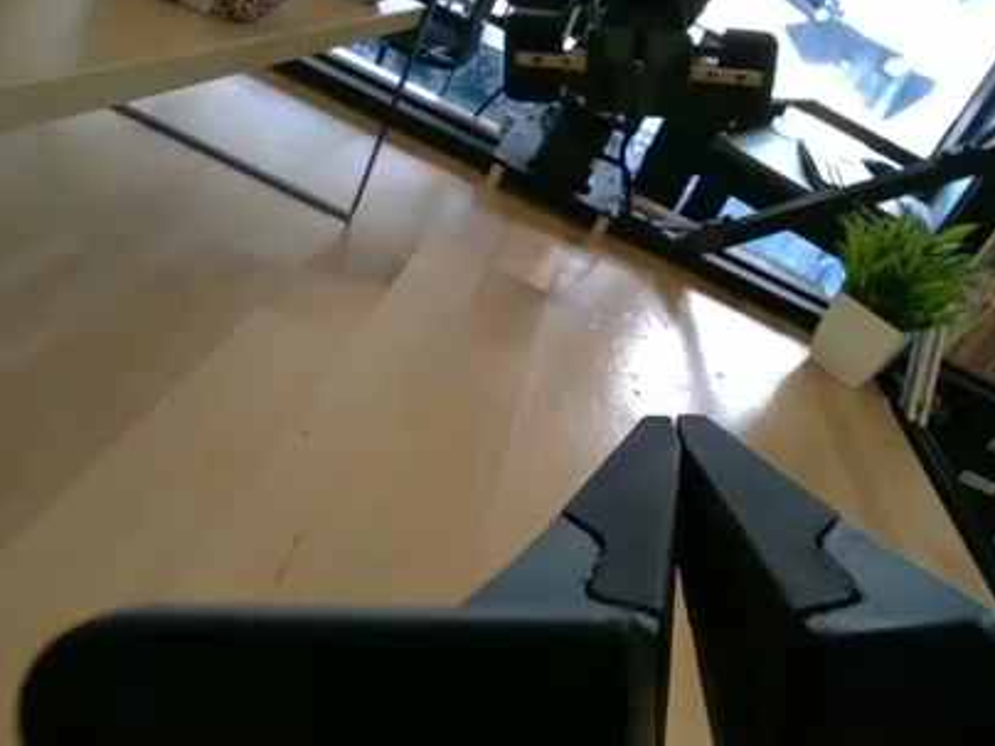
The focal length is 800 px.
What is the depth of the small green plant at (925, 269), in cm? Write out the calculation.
Physical size ≈ 11.2 cm
Opposite edges: (847, 275), (979, 265)
Size in the image = √((979 − 847)² + (275 − 265)²) = 132 px
Depth = focal length × physical size / size in the image = 800 × 11.2 / 132 = 67.9 cm
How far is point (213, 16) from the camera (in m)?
0.27
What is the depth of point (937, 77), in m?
3.46
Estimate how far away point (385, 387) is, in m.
0.40
